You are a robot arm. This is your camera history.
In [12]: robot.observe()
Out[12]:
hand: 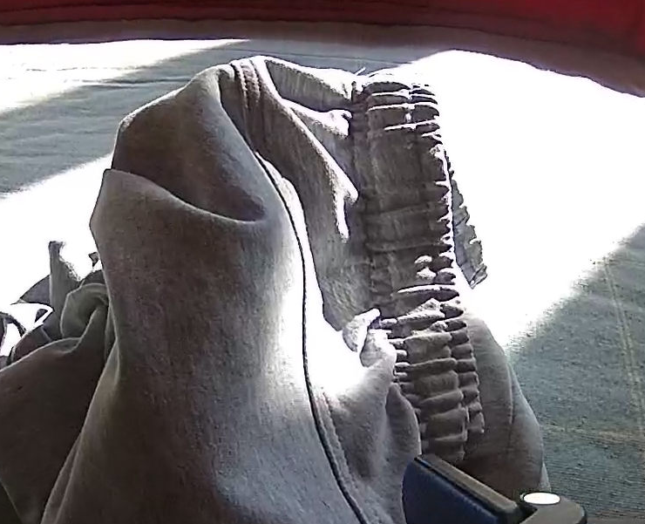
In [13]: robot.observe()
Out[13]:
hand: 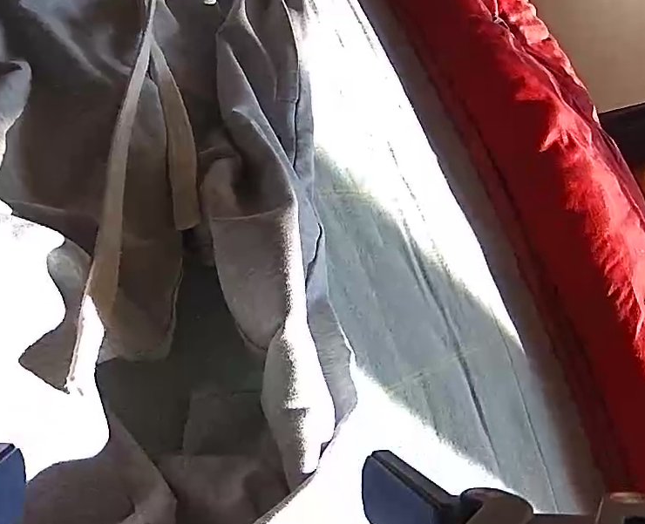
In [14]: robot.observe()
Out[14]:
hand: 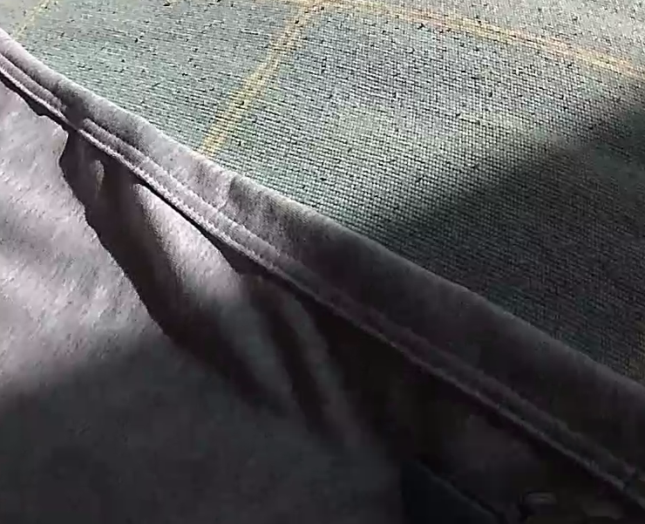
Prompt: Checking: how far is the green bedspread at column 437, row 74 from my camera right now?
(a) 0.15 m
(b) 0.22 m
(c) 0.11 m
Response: b

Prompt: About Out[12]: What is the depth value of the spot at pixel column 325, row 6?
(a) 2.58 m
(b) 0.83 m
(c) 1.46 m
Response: b

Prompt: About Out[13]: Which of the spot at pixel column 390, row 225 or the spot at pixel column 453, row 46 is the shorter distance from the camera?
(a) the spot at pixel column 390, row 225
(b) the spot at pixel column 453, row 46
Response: a

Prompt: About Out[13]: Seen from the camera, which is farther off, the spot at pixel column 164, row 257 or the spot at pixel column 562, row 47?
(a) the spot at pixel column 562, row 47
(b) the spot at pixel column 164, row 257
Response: a

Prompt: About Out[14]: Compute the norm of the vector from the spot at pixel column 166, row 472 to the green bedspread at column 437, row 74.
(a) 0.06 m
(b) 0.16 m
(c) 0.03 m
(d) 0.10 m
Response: b

